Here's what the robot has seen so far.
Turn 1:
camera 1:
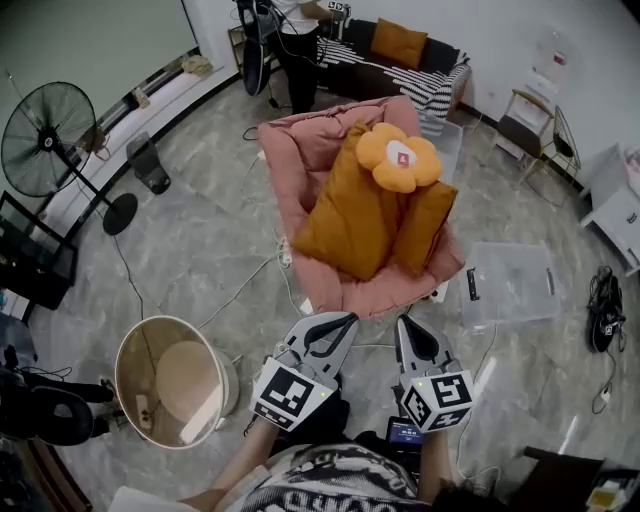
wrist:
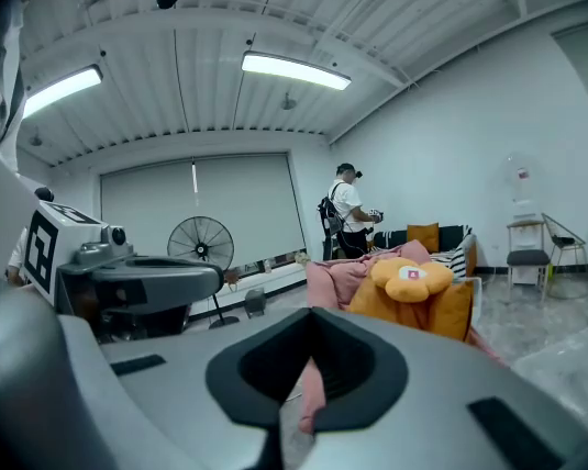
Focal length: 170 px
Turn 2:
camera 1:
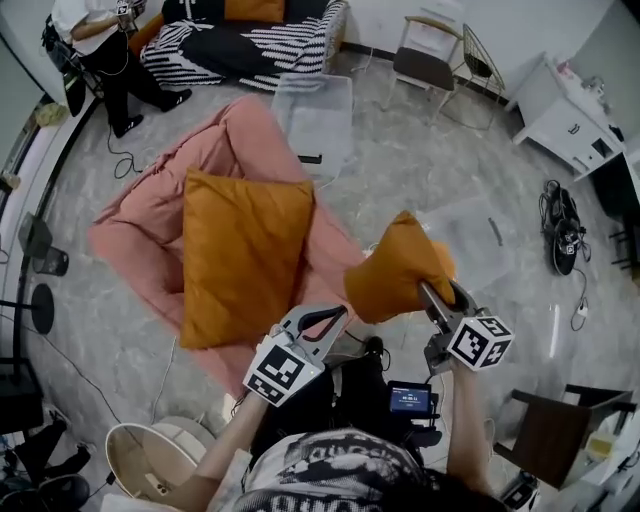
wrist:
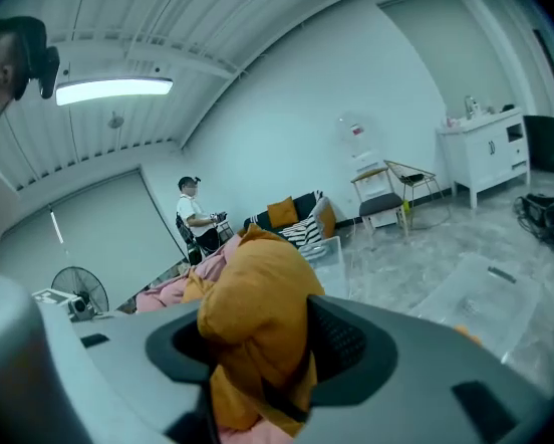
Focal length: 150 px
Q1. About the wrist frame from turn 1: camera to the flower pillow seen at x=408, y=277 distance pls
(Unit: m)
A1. 0.52 m

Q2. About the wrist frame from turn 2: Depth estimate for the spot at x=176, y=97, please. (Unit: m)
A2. 1.58 m

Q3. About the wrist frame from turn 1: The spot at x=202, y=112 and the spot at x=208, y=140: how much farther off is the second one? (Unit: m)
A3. 0.50 m

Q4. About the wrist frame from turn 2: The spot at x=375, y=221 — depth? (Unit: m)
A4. 1.60 m

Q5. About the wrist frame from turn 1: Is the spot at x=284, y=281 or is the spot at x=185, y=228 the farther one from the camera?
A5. the spot at x=284, y=281

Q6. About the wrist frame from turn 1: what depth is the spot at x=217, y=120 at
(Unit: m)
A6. 2.10 m

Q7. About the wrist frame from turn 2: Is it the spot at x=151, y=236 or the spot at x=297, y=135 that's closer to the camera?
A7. the spot at x=297, y=135

